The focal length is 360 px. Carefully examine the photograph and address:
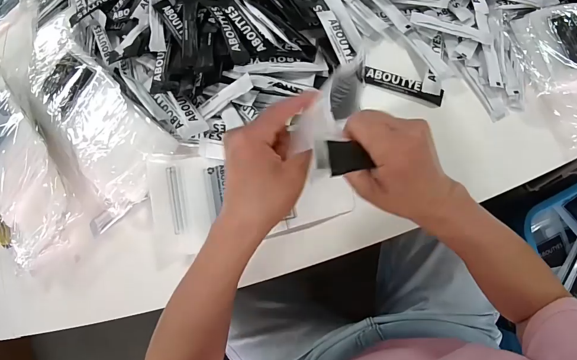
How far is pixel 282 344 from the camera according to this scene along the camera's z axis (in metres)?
0.512

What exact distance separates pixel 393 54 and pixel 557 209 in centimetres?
51.1

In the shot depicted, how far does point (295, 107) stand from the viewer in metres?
0.293

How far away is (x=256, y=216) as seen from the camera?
28.1 centimetres

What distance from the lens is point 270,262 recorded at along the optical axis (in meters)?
0.412

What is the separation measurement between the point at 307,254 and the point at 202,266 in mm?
156

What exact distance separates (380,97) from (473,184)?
0.168 m

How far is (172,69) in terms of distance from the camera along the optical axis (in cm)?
46.4

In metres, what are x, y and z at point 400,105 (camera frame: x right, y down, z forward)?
(0.148, -0.098, 0.457)

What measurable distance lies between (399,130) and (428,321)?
344 millimetres

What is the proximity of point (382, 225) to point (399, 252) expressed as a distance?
15.1 centimetres

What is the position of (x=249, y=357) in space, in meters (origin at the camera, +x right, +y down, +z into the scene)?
(-0.065, 0.285, 0.531)

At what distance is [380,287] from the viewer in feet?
1.892

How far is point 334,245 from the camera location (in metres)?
0.415

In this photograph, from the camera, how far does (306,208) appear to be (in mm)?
436

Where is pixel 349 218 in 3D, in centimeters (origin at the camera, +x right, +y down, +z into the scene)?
(7.2, 4.7, 42.7)

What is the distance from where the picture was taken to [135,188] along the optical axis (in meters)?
0.446
